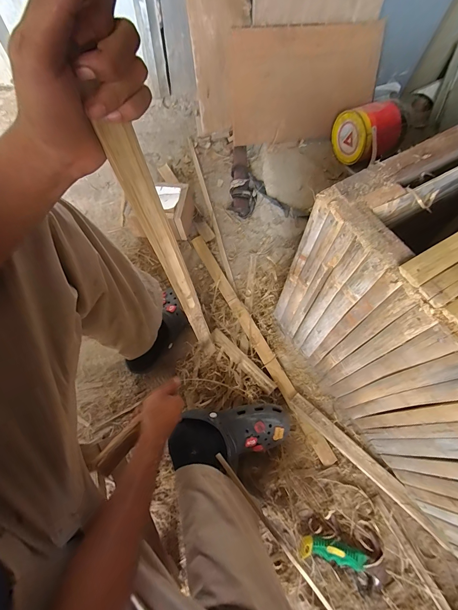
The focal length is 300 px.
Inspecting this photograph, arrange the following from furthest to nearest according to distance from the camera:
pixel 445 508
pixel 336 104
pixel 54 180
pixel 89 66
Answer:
pixel 336 104
pixel 445 508
pixel 54 180
pixel 89 66

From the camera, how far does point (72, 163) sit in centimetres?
22.6

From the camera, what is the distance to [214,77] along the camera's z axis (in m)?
0.921

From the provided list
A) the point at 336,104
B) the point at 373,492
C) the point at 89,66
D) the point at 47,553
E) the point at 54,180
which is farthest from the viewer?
the point at 336,104

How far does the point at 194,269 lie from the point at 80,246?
488mm

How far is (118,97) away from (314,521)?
746 mm

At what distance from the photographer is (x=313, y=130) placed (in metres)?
1.024

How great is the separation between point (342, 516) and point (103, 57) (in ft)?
2.592

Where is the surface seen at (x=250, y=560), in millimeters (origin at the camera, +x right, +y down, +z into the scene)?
(32, 378, 438)

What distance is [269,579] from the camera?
1.427 feet

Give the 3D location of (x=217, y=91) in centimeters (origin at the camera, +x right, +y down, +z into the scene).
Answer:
(-3.9, -69.2, 95.8)

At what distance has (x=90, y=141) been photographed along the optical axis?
0.726ft

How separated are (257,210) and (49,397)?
78.1cm

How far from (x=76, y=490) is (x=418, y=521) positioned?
0.654 meters

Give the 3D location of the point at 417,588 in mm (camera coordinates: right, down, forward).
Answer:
(354, 531, 554)

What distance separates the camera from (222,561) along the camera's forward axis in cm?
43.1

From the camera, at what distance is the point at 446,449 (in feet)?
1.391

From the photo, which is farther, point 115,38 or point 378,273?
point 378,273

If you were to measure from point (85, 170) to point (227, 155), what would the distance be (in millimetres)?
884

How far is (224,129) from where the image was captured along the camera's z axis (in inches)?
41.45

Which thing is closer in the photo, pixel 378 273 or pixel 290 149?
pixel 378 273

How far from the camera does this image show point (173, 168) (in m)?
1.019

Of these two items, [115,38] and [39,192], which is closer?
[115,38]
